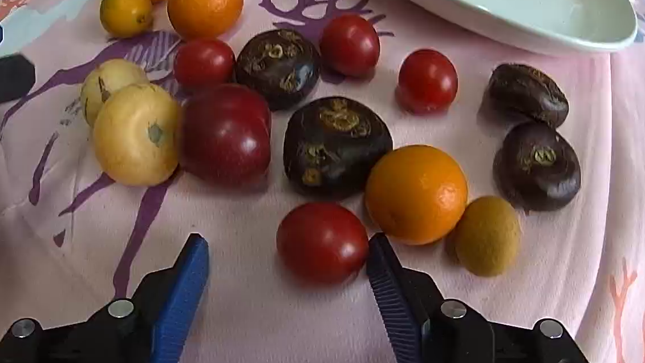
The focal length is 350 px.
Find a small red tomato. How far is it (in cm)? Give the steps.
Position in the image: (323, 243)
Edge pixels: (276, 243), (367, 243)
Span in the image = 367 - 276 = 91 px
Real span ≈ 2.9 cm
Depth = focal length * real span / span in the image = 350 * 2.9 / 91 = 11.2 cm
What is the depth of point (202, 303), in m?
0.118
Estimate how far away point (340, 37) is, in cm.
15.7
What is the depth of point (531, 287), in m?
0.104
